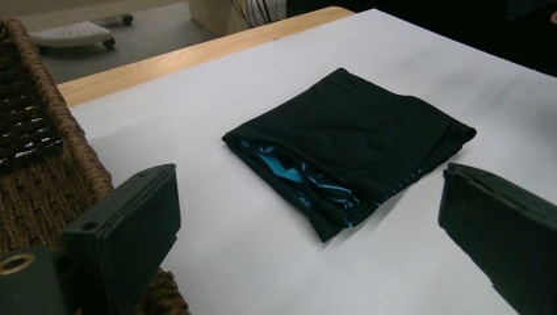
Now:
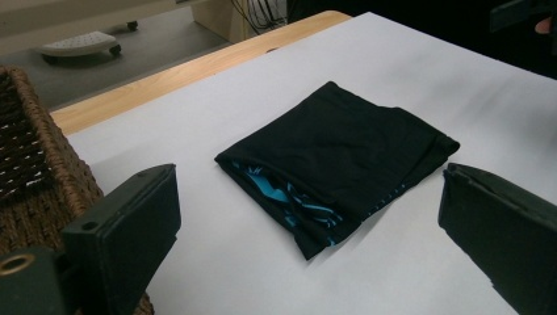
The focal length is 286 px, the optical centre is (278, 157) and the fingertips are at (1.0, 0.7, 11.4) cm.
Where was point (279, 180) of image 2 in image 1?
[293, 159]
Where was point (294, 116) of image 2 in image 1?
[305, 99]
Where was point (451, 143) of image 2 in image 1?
[467, 130]
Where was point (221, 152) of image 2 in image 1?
[229, 131]
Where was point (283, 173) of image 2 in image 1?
[298, 152]
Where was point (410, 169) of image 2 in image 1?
[427, 155]
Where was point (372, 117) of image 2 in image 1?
[385, 103]
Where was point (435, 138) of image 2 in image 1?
[450, 125]
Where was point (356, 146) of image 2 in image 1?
[370, 130]
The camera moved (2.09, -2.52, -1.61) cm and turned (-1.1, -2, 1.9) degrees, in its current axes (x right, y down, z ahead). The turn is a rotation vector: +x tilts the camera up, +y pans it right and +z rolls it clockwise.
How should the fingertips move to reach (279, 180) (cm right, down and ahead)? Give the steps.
Same point in image 1: (293, 159)
Lens distortion: small
With the camera's turn undone = (293, 159) rotated by (1.1, 2, -1.9) degrees = (303, 153)
Parallax in y = 153 - 180 = -27 px
Pixels from centre = 153 - 157 = -4 px
Depth = (focal length · move down - pixels from centre · move ahead) / parallax = (286 · (-2.52) - (-4) · (-1.61)) / (-27) = (-720.72 - 6.44) / (-27) = -727.16 / (-27) = 26.9 cm
Right of the camera = (x - centre x) · depth / focal length = (279 - 278) · 26.9 / 286 = 0.1 cm
Down from the camera = (y - centre y) · depth / focal length = (180 - 157) · 26.9 / 286 = 2.2 cm
From the fingertips = (right, down, depth) - fingertips = (0.1, 2.2, 26.9) - (1.0, 0.7, 11.4) = (-0.9, 1.5, 15.5) cm
Between the fingers? no
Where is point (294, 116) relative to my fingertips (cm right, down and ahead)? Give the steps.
Same point in image 1: (305, 99)
Lens distortion: small
With the camera's turn undone = (305, 99) rotated by (1.1, 2, -1.9) degrees = (313, 92)
Parallax in y = 92 - 116 = -24 px
Pixels from centre = 92 - 157 = -65 px
Depth = (focal length · move down - pixels from centre · move ahead) / parallax = (286 · (-2.52) - (-65) · (-1.61)) / (-24) = (-720.72 - 104.65) / (-24) = -825.37 / (-24) = 34.4 cm
Right of the camera = (x - centre x) · depth / focal length = (294 - 278) · 34.4 / 286 = 1.9 cm
Down from the camera = (y - centre y) · depth / focal length = (116 - 157) · 34.4 / 286 = -4.9 cm
From the fingertips = (right, down, depth) - fingertips = (1.9, -4.9, 34.4) - (1.0, 0.7, 11.4) = (0.9, -5.6, 23.0) cm
Between the fingers? no
